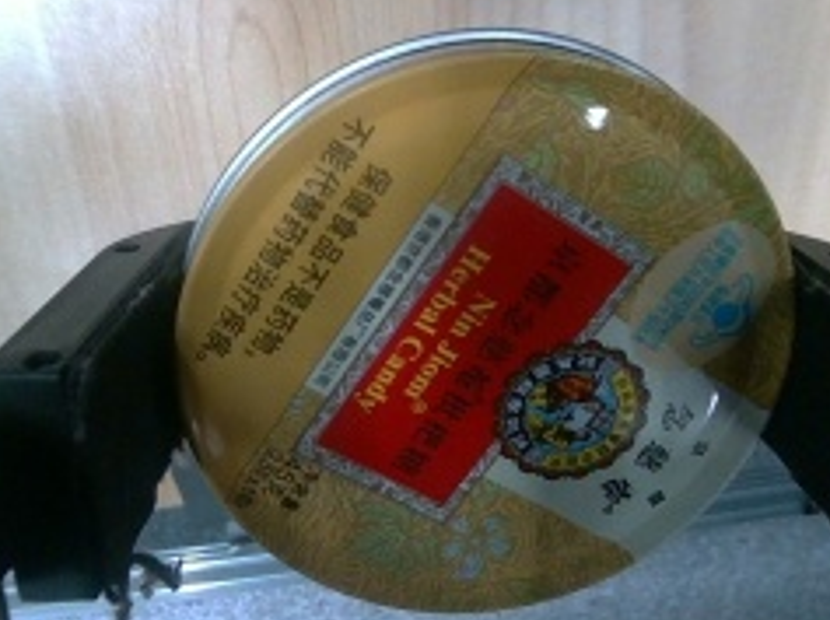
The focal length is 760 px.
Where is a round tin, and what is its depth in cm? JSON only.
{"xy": [485, 334], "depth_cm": 8.0}
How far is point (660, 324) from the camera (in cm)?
8.2
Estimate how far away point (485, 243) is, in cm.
7.7
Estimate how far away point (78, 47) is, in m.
0.18
